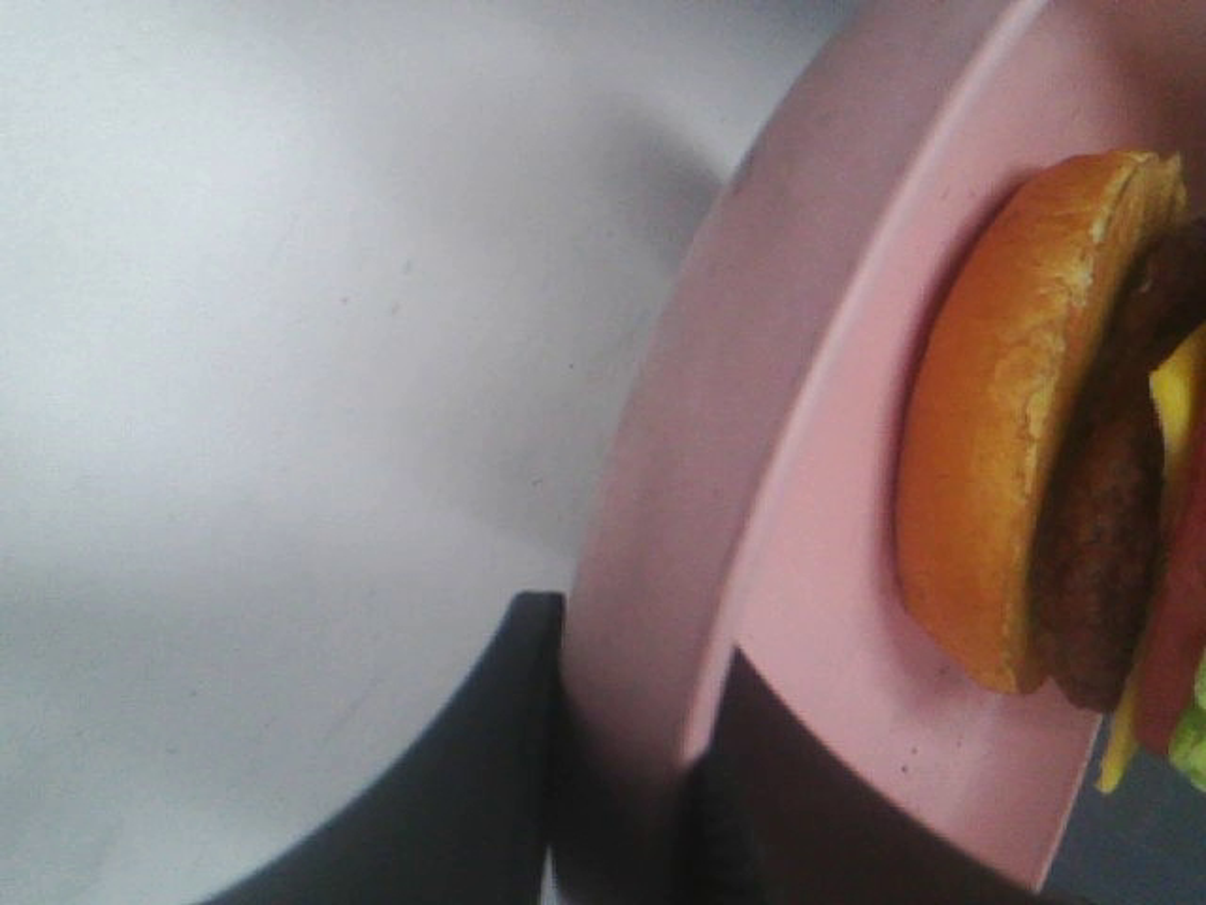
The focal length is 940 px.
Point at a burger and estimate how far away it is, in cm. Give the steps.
Position in the image: (1052, 470)
Edge pixels: (1050, 166), (1050, 677)
Apparent span = 677 - 166 = 511 px
Physical span ≈ 7.7 cm
Distance from the camera = focal length × physical span / apparent span = 940 × 7.7 / 511 = 14.2 cm
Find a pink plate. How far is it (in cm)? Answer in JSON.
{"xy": [743, 532], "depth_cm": 7.0}
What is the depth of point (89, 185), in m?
0.170
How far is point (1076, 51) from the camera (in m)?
0.132
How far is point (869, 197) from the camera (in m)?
0.071
